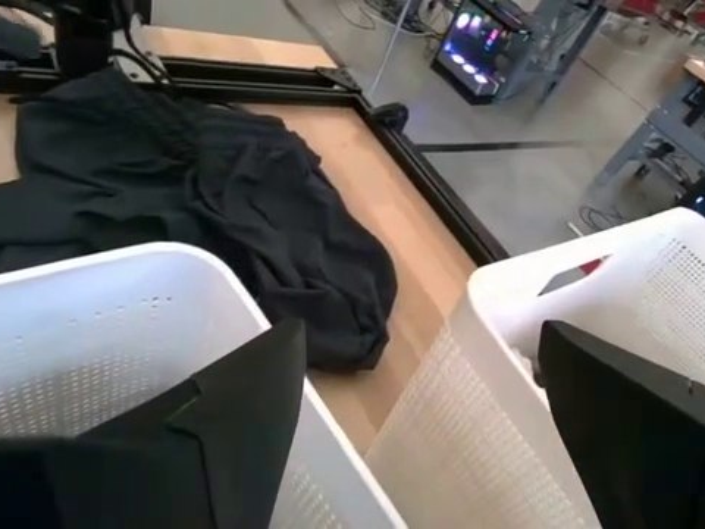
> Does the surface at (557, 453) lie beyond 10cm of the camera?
yes
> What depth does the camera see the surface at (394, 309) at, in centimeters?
roughly 50.0cm
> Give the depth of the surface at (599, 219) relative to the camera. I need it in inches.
roughly 101.3in
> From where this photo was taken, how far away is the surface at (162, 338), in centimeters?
roughly 21.2cm
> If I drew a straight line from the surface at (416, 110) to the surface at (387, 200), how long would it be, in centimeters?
roughly 227.1cm
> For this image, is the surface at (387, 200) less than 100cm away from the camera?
yes
